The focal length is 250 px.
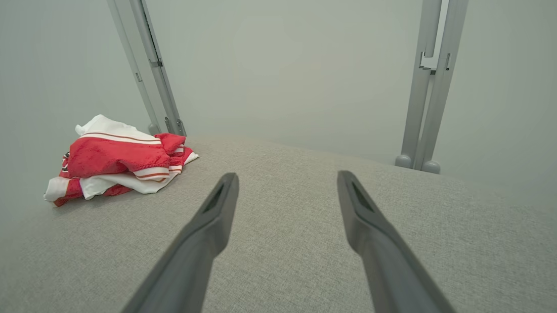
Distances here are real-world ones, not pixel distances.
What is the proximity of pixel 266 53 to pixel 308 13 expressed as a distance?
179mm

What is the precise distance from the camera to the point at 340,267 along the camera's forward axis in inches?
9.52

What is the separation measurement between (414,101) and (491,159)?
0.699 feet

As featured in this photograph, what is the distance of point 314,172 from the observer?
404 mm

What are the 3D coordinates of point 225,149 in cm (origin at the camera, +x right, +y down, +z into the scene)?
(-10.9, -1.3, 51.9)

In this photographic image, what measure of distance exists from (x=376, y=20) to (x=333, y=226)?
20.17 inches

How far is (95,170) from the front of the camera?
1.205ft

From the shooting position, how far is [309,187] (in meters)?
0.362

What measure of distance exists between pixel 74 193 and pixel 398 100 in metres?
0.695

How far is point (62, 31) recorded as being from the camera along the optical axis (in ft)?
2.567

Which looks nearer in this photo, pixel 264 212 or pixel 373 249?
pixel 373 249

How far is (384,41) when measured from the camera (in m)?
0.583

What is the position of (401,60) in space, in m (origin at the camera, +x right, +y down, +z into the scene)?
(0.287, -0.222, 0.580)

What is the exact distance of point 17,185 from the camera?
2.506 ft

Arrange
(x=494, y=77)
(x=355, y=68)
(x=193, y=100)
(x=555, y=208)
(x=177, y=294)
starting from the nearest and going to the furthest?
(x=177, y=294) → (x=555, y=208) → (x=494, y=77) → (x=355, y=68) → (x=193, y=100)

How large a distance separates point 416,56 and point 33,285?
0.760 metres

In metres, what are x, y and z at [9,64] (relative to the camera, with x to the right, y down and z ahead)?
(-0.786, -0.270, 0.696)

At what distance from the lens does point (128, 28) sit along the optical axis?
0.939 metres

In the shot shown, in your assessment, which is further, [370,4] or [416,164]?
[416,164]

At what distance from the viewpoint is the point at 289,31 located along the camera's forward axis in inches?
27.81

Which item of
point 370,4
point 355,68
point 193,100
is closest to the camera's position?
point 370,4

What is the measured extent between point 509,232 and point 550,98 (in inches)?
15.01
